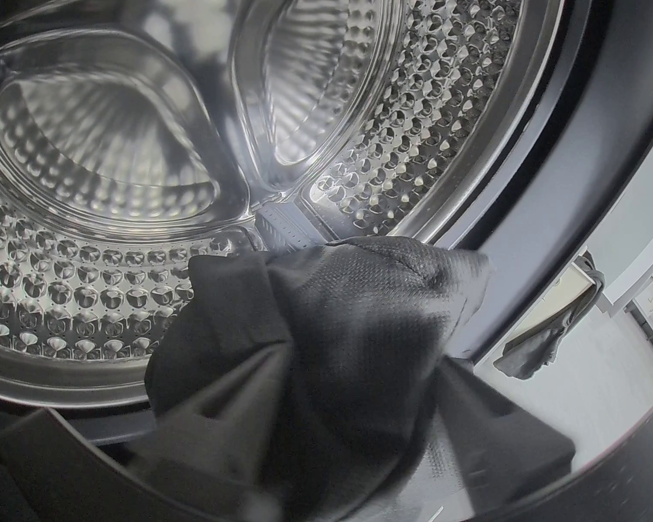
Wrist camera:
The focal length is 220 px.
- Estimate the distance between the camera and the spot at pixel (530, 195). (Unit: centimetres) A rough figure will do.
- about 9 centimetres
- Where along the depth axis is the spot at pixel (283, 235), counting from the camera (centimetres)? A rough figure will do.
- about 26 centimetres
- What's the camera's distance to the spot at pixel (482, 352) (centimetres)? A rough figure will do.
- about 11 centimetres
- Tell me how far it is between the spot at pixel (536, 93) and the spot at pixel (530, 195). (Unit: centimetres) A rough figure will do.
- about 6 centimetres
